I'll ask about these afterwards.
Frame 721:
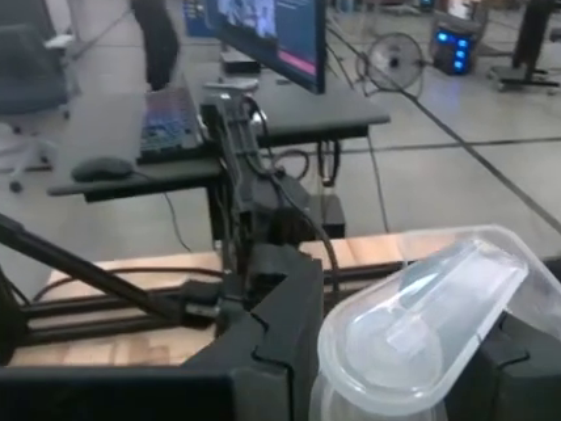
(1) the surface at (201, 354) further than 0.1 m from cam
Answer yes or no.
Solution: No.
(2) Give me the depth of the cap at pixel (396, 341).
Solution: 0.07 m.
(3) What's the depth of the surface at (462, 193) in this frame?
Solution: 2.87 m.
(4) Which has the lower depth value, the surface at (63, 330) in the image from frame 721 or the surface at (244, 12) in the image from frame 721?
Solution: The surface at (63, 330) in the image from frame 721.
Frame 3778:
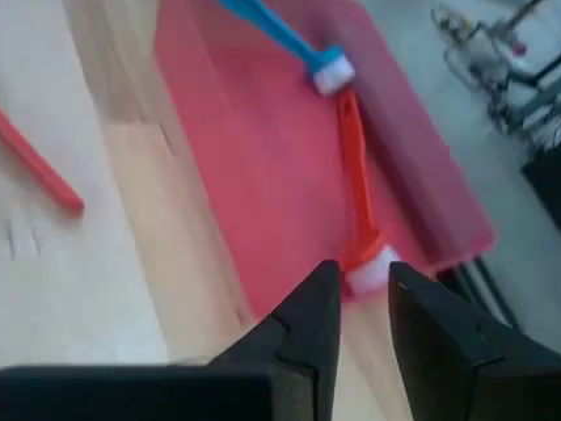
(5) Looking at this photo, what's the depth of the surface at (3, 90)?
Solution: 0.26 m.
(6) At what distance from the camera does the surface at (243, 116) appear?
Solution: 0.35 m.
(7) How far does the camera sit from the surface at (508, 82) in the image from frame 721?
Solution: 4.69 m.
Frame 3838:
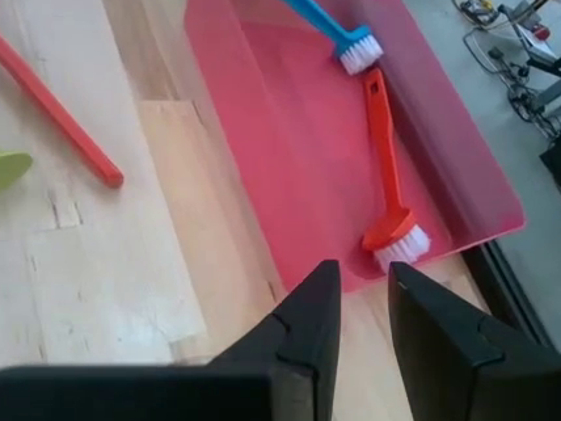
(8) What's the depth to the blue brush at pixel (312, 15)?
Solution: 0.34 m.
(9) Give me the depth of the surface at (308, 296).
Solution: 0.08 m.
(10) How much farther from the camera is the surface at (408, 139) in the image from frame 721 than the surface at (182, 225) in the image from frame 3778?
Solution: 3.39 m.
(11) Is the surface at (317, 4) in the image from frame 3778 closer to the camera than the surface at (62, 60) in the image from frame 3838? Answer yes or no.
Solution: No.
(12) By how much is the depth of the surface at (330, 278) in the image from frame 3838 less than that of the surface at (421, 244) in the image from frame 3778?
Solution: 0.27 m.
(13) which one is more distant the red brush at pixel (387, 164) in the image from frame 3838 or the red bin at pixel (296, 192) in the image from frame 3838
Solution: The red brush.
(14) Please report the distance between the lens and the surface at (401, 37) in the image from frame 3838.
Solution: 0.38 m.
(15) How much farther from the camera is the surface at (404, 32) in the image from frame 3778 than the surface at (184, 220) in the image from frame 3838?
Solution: 2.38 m.
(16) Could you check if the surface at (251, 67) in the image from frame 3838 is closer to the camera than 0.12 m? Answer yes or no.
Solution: No.
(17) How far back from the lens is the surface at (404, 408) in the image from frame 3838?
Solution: 0.27 m.
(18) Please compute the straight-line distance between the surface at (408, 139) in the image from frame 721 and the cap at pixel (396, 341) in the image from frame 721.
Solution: 3.81 m.
